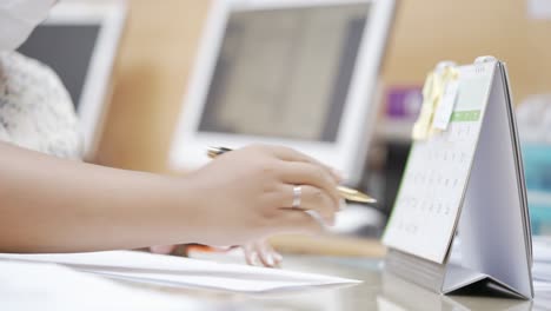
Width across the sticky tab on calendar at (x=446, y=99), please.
The sticky tab on calendar at (x=446, y=99): about 12 millimeters.
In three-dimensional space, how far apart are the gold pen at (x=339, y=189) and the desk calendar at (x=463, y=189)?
Roughly 93 millimeters in a straight line.
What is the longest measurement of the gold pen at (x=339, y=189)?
I'd say 133 millimeters.
